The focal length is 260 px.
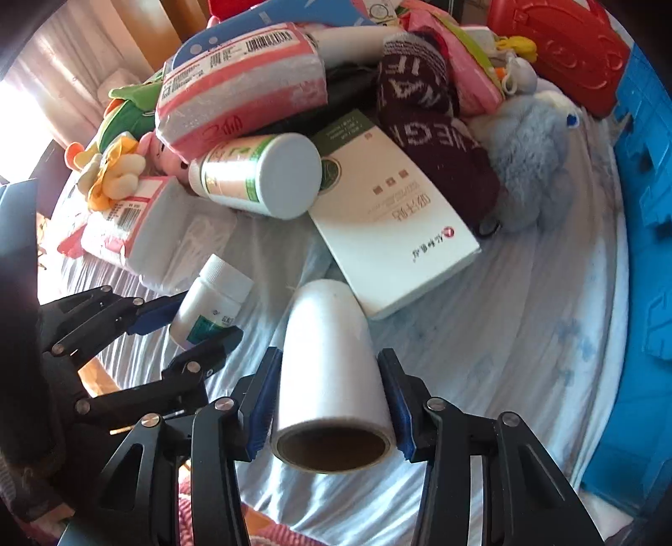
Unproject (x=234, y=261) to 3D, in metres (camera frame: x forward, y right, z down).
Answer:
(0.178, -0.071, -0.018)

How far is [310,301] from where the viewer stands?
0.13m

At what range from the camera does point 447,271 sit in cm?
12.2

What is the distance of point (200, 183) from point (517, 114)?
22.8cm

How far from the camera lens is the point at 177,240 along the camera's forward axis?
18.3 centimetres

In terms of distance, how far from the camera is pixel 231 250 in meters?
0.18

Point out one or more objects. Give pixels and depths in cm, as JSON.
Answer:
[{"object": "white box", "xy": [391, 210], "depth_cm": 13.4}, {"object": "white paper roll", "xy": [332, 361], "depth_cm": 9.0}, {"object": "sheet", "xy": [525, 336], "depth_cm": 14.1}]

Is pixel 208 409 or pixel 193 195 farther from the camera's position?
pixel 193 195

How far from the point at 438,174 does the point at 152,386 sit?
18.3 centimetres

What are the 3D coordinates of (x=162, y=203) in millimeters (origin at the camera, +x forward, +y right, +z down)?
(160, -130, -65)

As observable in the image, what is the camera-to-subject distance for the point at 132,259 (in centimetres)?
14.9

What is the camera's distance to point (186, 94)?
109mm

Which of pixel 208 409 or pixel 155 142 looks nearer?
pixel 208 409

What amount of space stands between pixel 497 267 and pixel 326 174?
0.437 ft

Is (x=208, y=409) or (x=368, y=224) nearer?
(x=208, y=409)

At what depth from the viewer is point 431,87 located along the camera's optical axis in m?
0.12

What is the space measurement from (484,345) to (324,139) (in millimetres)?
174

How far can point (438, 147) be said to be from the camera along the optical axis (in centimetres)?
12.8
